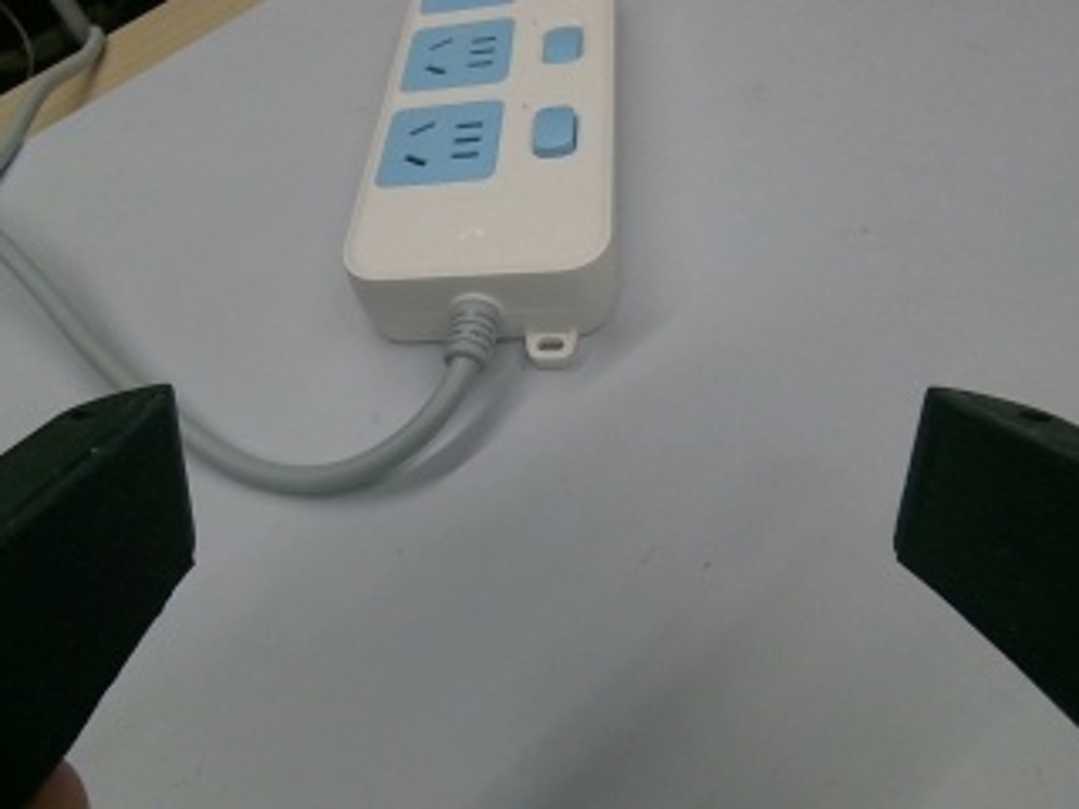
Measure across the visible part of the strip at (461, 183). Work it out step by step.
True span ≈ 7.0 cm
Opposite edges: (362, 183), (615, 183)
Apparent span = 615 - 362 = 253 px
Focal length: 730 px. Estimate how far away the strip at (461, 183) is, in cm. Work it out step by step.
Depth = focal length · true span / apparent span = 730 · 7.0 / 253 = 20.2 cm
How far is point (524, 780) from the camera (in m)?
0.144
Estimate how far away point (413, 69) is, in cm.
23.0
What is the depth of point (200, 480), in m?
0.197
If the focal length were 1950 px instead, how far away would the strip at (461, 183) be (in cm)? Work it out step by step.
Depth = focal length · true span / apparent span = 1950 · 7.0 / 253 = 54.0 cm
